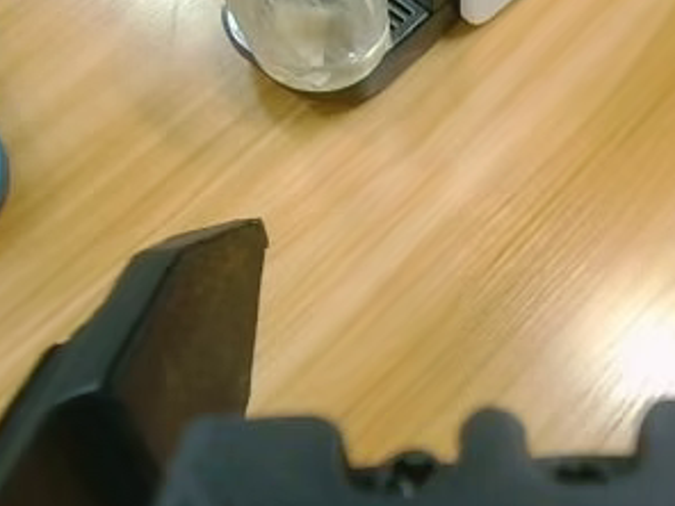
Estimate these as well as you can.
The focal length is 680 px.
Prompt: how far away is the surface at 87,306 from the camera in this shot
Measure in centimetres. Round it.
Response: approx. 32 cm

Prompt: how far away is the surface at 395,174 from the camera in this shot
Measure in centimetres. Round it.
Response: approx. 32 cm

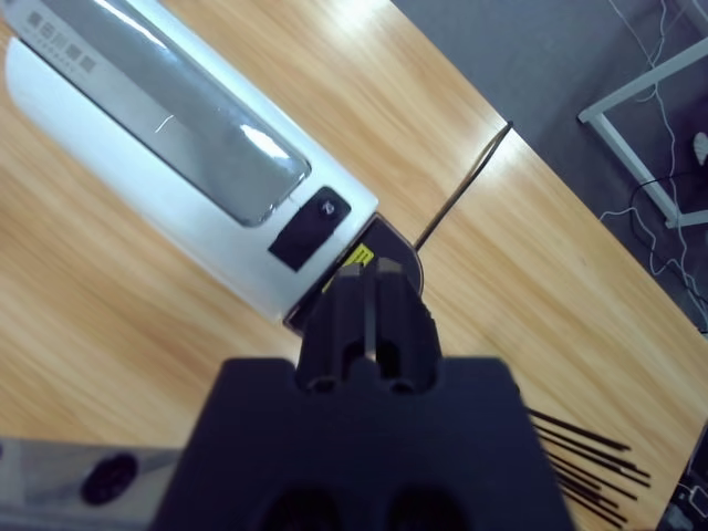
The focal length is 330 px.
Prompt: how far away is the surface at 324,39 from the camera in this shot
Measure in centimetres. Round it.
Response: approx. 41 cm

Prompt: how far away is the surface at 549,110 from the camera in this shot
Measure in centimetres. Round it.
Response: approx. 145 cm

